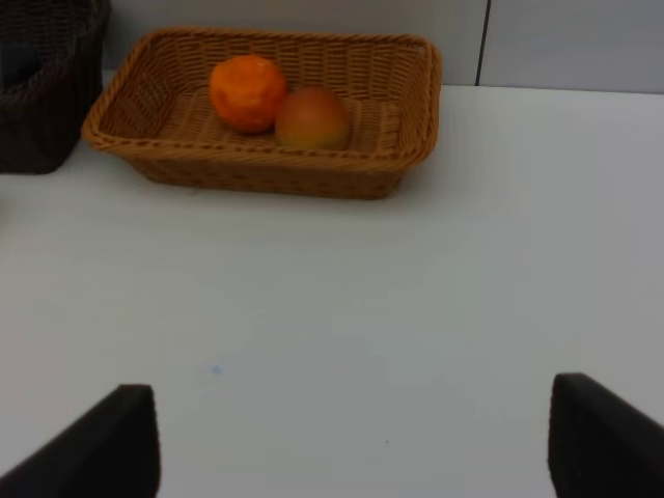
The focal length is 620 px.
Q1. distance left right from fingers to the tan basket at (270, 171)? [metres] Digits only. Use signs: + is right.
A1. -0.06

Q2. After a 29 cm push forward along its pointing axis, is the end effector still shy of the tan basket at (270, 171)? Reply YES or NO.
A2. YES.

